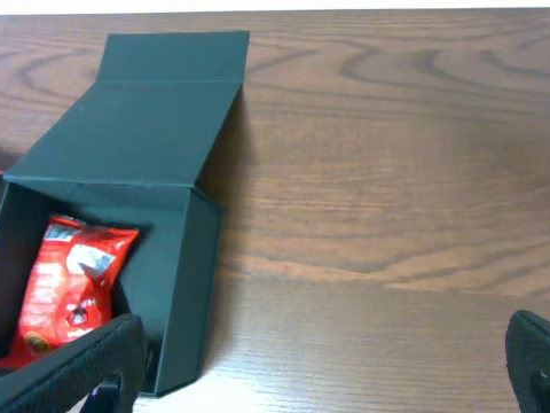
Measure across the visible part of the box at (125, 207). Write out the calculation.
Actual size: about 20.8 cm
Edges: (5, 190), (219, 221)
Size in pixels = sqrt((219 - 5)^2 + (221 - 190)^2) = 216 px
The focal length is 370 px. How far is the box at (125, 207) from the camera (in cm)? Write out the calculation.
Distance from the camera = focal length * actual size / size in pixels = 370 * 20.8 / 216 = 35.6 cm
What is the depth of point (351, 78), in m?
0.452
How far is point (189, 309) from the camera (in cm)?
35.0
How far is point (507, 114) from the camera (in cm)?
42.0
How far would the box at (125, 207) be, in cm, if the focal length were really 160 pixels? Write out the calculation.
Distance from the camera = focal length * actual size / size in pixels = 160 * 20.8 / 216 = 15.4 cm
